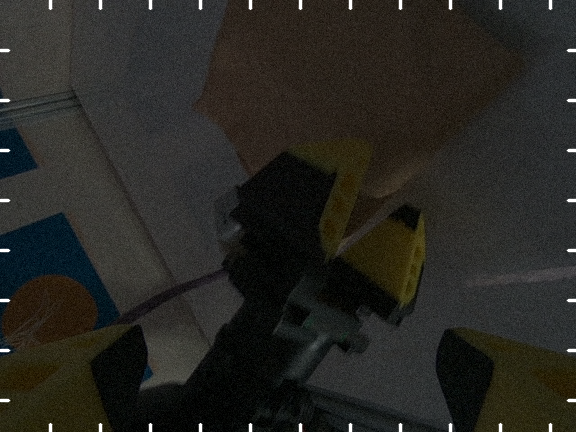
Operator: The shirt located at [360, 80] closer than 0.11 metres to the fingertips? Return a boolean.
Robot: False
